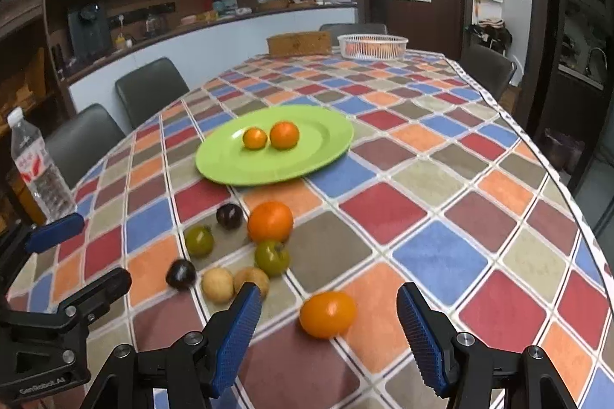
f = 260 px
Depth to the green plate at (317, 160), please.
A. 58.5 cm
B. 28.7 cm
B. 28.7 cm
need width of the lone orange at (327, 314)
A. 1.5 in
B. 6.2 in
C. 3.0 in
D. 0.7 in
A. 1.5 in
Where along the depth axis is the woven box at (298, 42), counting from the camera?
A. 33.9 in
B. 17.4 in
A. 33.9 in
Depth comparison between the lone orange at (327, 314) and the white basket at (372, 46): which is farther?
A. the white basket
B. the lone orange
A. the white basket
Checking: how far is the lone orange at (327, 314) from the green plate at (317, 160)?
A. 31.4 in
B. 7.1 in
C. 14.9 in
B. 7.1 in
